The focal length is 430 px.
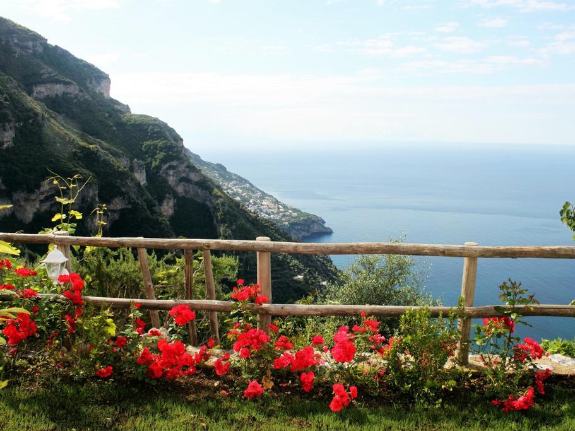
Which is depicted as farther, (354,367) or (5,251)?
(354,367)

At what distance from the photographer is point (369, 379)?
12.2ft

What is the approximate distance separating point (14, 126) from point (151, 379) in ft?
227

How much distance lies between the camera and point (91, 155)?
212 ft

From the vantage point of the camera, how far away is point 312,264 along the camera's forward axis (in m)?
54.6

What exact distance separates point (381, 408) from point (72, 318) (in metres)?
2.79

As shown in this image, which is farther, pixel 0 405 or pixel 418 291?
pixel 418 291

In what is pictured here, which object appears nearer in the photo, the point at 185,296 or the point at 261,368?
the point at 261,368

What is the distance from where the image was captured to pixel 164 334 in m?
4.59

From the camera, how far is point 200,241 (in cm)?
429

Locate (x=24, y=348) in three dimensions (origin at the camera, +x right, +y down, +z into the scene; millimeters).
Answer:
(-2439, 1239, 4099)

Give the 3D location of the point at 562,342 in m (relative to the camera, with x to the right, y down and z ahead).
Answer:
(3.12, 1.45, 4.86)

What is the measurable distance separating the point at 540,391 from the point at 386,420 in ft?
4.57

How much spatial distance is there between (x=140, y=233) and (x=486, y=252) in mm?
64313

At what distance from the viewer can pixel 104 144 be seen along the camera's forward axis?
73643mm

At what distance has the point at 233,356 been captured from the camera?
4.10 m

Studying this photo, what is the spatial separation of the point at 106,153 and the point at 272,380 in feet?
234

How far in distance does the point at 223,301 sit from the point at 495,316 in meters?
2.59

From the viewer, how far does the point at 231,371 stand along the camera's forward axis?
4021 millimetres

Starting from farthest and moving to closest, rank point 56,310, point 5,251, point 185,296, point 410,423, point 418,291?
point 418,291, point 185,296, point 56,310, point 410,423, point 5,251

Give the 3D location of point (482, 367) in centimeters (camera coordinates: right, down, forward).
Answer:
(182, 142, 402)

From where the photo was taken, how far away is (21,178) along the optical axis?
59.0 metres

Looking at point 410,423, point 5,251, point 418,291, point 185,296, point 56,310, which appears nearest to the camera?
point 5,251
